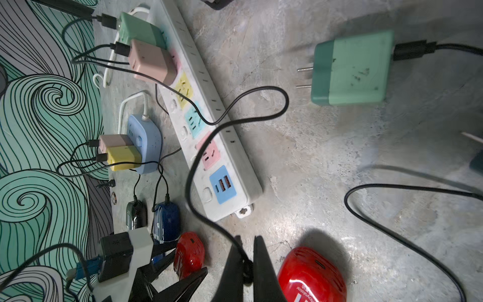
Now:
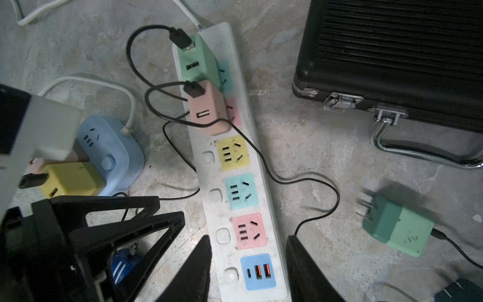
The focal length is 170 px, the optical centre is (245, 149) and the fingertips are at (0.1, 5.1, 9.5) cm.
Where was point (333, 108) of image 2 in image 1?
out of view
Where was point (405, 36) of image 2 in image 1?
out of view
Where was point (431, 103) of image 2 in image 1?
out of view
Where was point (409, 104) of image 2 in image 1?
out of view
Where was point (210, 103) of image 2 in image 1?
[135, 53]
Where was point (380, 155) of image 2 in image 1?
[317, 2]
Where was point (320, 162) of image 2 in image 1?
[259, 59]
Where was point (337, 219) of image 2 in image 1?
[292, 110]
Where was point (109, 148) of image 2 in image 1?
[137, 131]
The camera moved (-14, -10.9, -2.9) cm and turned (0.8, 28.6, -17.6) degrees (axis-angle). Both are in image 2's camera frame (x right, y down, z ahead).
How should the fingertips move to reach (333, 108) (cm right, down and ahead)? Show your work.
Match in image 1: out of view, so can't triangulate
Estimated depth ≈ 18.1 cm
Right of the camera ≈ 9.4 cm
Down from the camera ≈ -4.0 cm
From the fingertips = (right, down, depth) - fingertips = (9.4, -4.0, 18.1) - (0.1, 5.1, 9.5) = (9.3, -9.1, 8.6) cm
If I closed now, would that point be between the fingertips? no
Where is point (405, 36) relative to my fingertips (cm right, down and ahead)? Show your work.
Match in image 1: out of view, so can't triangulate
Estimated depth ≈ 14.1 cm
Right of the camera ≈ 13.3 cm
Down from the camera ≈ -8.8 cm
From the fingertips = (right, down, depth) - fingertips = (13.3, -8.8, 14.1) - (0.1, 5.1, 9.5) = (13.2, -13.9, 4.6) cm
If I closed now, would that point be between the fingertips? no
